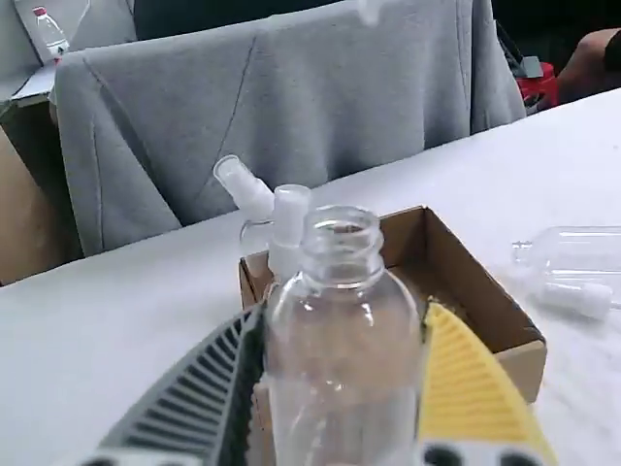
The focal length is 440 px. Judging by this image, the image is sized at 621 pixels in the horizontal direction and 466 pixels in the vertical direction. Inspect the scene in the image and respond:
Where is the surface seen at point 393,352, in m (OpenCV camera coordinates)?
(0.021, 0.029, 0.110)

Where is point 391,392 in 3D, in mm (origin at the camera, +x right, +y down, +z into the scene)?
(20, 40, 111)

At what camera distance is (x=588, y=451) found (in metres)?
0.229

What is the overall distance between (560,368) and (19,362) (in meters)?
0.406

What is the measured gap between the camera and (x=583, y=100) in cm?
60.2

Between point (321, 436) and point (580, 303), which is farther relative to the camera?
point (580, 303)

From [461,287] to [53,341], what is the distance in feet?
1.109

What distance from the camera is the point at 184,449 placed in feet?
0.251

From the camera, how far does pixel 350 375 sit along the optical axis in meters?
0.110

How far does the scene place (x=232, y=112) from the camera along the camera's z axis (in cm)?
46.3

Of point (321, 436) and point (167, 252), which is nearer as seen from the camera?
point (321, 436)

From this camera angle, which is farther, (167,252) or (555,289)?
(167,252)

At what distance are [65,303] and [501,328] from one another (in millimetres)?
380

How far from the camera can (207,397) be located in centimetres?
8.7

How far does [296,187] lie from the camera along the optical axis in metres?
0.221

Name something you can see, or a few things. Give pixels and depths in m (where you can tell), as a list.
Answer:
- clear open-necked bottle (342, 340)
- box (475, 296): 0.295 m

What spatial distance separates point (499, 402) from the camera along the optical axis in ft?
0.277

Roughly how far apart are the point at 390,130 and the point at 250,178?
293 millimetres
